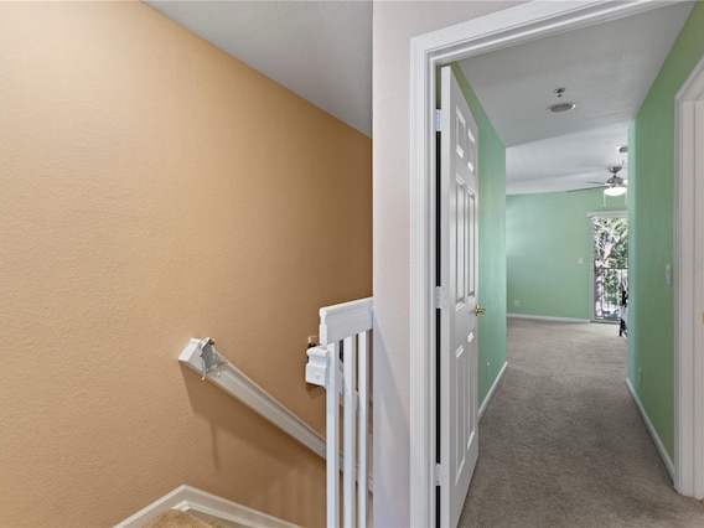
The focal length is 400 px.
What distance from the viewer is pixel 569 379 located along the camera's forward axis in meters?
4.02

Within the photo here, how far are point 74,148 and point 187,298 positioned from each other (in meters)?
0.80

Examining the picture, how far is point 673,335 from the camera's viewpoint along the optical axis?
7.03ft

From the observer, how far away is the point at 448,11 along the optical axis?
1424mm

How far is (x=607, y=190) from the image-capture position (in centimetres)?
529

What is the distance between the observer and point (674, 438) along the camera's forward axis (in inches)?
84.7

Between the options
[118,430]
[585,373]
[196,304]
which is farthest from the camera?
[585,373]

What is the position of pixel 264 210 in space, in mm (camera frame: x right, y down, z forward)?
(-543, -334, 2442)

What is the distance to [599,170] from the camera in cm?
557

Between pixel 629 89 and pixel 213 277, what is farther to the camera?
pixel 629 89

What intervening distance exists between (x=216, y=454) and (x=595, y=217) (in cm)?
743

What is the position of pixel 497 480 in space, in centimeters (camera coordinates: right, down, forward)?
(83, 124, 228)

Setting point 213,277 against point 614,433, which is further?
point 614,433

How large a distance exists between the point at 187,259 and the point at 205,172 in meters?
0.47

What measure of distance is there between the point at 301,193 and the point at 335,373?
171cm

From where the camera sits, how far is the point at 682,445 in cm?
207

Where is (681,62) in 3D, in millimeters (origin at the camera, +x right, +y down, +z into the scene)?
(1702, -1043, 2072)

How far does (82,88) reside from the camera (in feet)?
5.10

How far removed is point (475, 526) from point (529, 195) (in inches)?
275

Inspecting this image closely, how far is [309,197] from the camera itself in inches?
112

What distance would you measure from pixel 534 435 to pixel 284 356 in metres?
1.85

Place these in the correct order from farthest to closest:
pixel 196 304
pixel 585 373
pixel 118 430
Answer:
pixel 585 373 > pixel 196 304 > pixel 118 430
